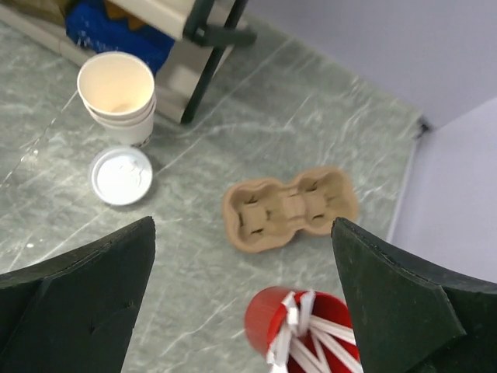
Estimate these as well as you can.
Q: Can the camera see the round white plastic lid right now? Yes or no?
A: yes
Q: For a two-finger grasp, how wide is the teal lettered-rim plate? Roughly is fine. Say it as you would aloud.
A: no teal lettered-rim plate in this image
